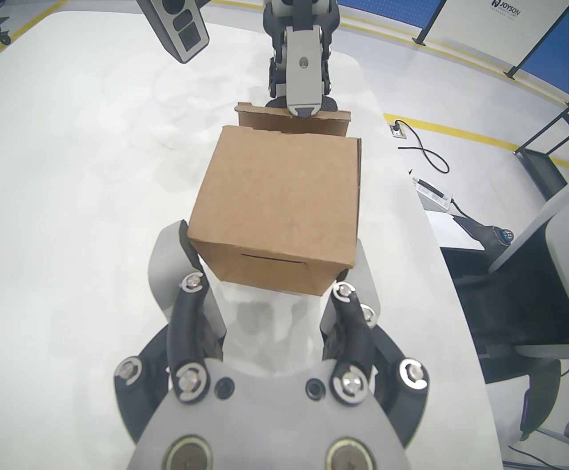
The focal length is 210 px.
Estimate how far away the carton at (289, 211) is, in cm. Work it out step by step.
Actual size ~ 8.2 cm
Opposite edges: (195, 202), (357, 219)
Size in pixels = sqrt((357 - 195)**2 + (219 - 202)**2) = 163 px
Distance = focal length * actual size / size in pixels = 210 * 8.2 / 163 = 10.6 cm
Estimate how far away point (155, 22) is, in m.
0.144
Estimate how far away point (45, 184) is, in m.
0.178
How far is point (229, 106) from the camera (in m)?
0.272
